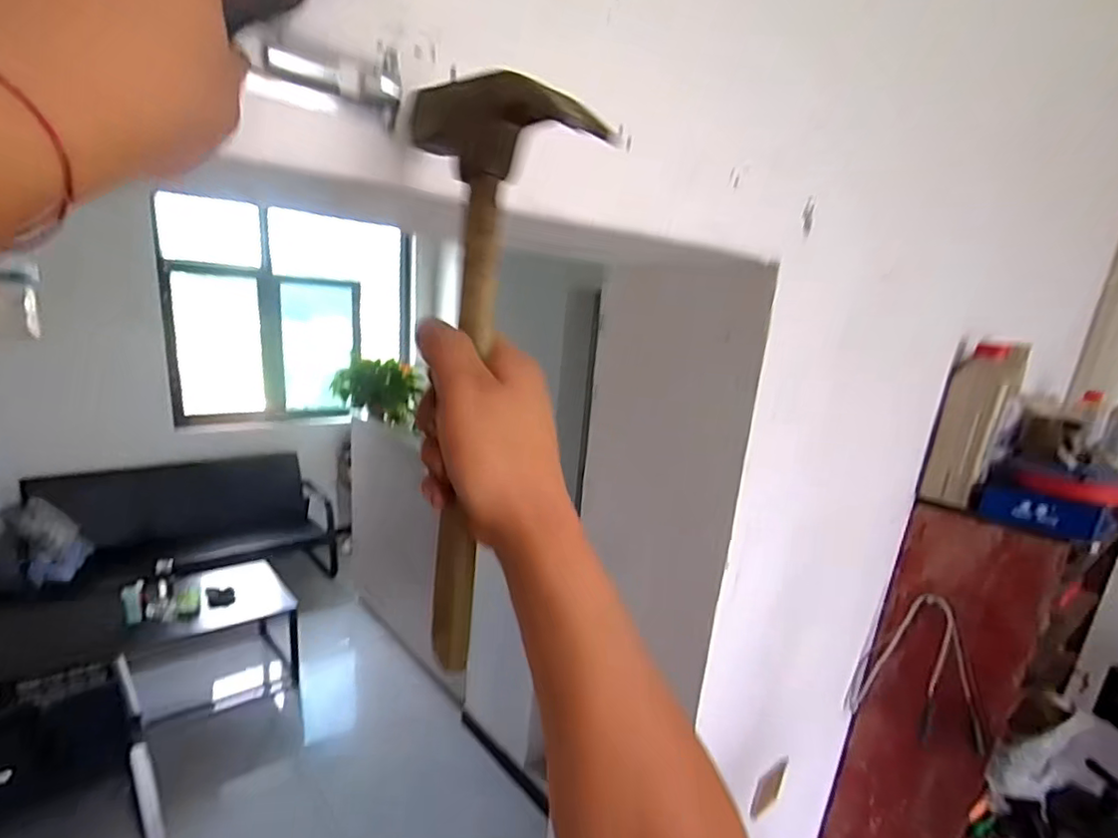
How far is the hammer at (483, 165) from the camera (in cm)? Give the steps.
Opposite edges: (589, 112), (435, 660)
Actual size across the view ≈ 30.0 cm
Apparent size = sqrt((589 - 435)^2 + (660 - 112)^2) = 569 px
Focal length ≈ 580 px
Distance = focal length * actual size / apparent size = 580 * 30.0 / 569 = 30.6 cm
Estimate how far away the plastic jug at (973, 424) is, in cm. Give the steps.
Opposite edges: (997, 340), (949, 508)
Actual size across the view ≈ 33.9 cm
Apparent size = sqrt((997 - 949)^2 + (508 - 340)^2) = 175 px
Distance = focal length * actual size / apparent size = 580 * 33.9 / 175 = 112.4 cm
